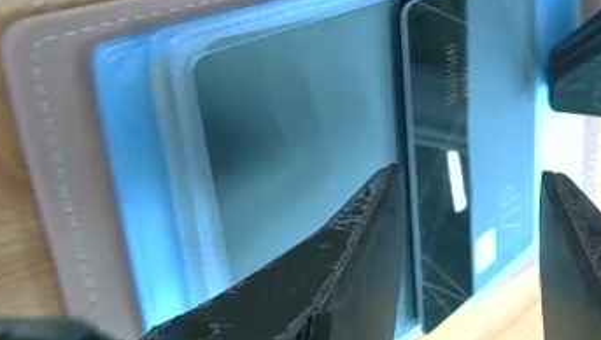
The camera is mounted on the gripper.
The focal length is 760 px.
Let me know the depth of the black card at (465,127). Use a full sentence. As far as I can tell, the black card at (465,127) is 7.2 inches from the camera.
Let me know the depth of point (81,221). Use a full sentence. As far as I can tell, point (81,221) is 5.8 inches from the camera.
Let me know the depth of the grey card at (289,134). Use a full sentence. As far as I can tell, the grey card at (289,134) is 6.3 inches from the camera.
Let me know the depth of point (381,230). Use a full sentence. As far as I can tell, point (381,230) is 4.6 inches from the camera.
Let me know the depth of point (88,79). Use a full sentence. As far as I can tell, point (88,79) is 5.4 inches from the camera.
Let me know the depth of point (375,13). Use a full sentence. As far as I can tell, point (375,13) is 6.3 inches from the camera.
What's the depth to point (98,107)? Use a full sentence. Seen from the camera, point (98,107) lies at a depth of 5.5 inches.
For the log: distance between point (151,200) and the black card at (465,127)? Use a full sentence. From point (151,200) to the black card at (465,127) it is 3.0 inches.
